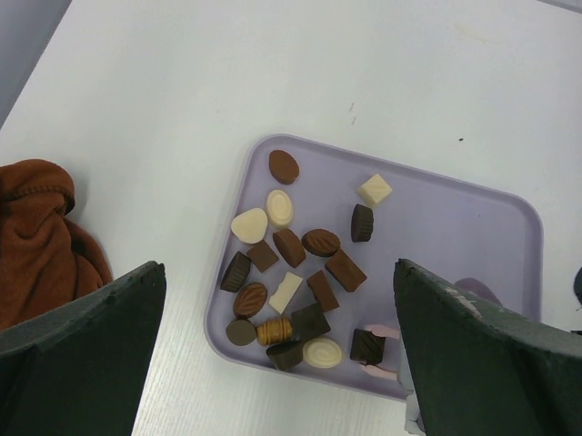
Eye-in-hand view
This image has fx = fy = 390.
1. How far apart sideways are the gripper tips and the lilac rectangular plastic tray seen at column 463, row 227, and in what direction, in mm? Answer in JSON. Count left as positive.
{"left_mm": -186}
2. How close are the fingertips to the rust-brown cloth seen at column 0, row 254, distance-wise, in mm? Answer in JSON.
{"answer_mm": 247}
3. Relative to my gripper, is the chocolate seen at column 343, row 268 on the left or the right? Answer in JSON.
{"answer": "right"}
